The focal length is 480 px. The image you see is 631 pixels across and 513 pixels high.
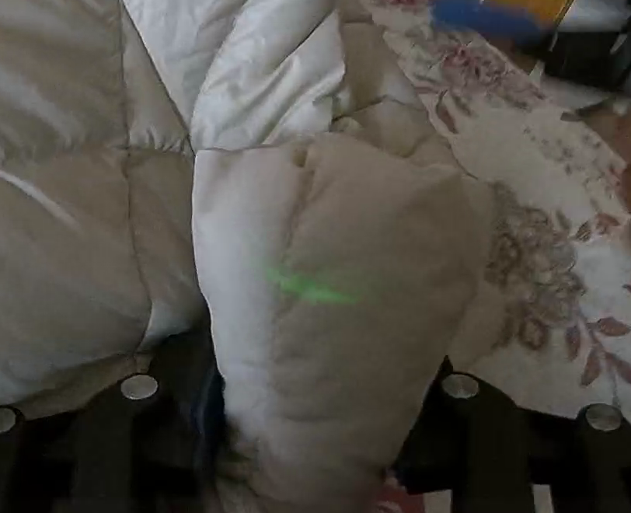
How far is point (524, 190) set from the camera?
317 mm

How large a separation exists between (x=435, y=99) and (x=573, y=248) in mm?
163

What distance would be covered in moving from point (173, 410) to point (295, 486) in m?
0.024

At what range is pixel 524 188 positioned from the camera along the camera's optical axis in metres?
0.319

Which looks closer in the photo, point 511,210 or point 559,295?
point 559,295

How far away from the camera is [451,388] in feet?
0.267

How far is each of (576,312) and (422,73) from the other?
0.249 metres

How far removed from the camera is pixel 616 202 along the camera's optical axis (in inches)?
14.82

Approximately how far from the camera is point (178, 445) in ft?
0.231

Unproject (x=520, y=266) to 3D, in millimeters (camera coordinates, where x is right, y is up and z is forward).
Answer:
(116, -9, 255)

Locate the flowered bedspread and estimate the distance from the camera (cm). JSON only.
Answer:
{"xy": [553, 263], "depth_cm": 26.8}

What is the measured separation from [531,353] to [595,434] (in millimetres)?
156

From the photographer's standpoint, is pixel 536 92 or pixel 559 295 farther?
pixel 536 92

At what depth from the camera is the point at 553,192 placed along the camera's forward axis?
1.098 feet

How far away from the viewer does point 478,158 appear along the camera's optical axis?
32.3 centimetres

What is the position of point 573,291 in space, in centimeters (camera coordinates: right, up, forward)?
(15.2, -2.6, 25.6)

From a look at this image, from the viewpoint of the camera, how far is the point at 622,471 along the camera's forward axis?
0.191 feet

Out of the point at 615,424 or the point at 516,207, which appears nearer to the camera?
the point at 615,424
